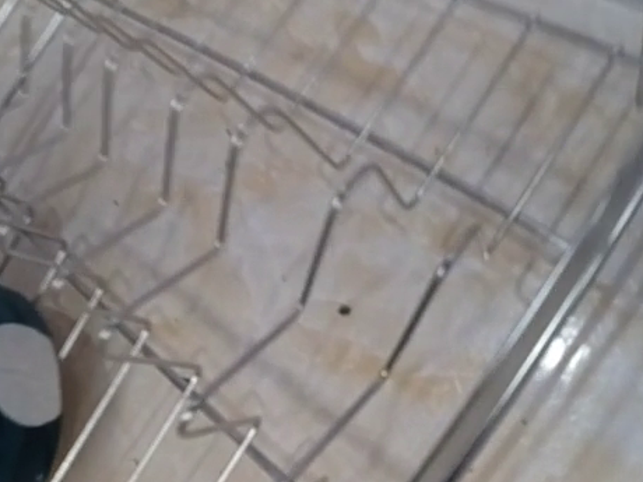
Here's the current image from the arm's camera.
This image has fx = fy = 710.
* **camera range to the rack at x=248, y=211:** 0.284m.
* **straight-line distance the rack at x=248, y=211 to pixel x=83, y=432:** 0.118m.
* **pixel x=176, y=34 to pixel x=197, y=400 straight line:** 0.175m.
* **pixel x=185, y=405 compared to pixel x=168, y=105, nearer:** Pixel x=185, y=405.
